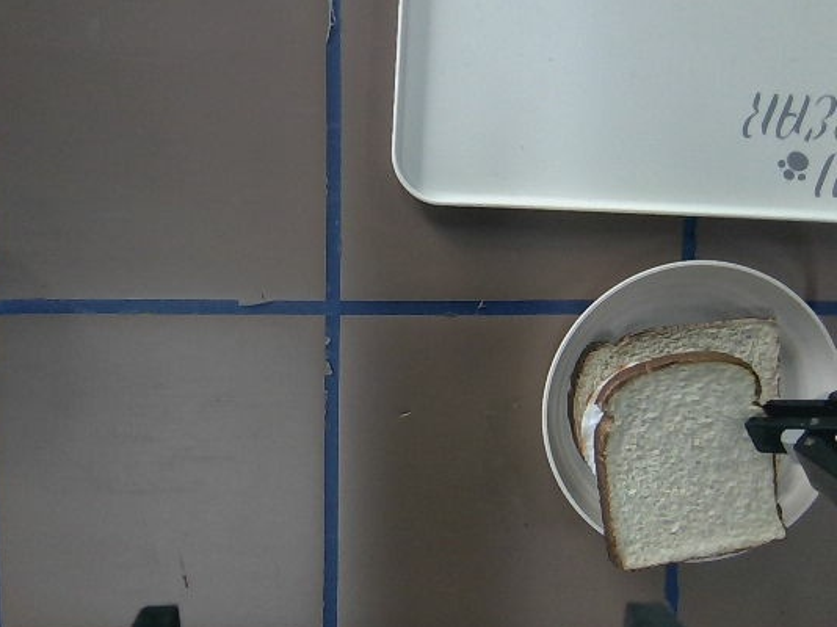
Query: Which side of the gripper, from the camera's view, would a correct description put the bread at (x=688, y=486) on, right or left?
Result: right
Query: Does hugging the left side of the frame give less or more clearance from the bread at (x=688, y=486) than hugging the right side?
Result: more
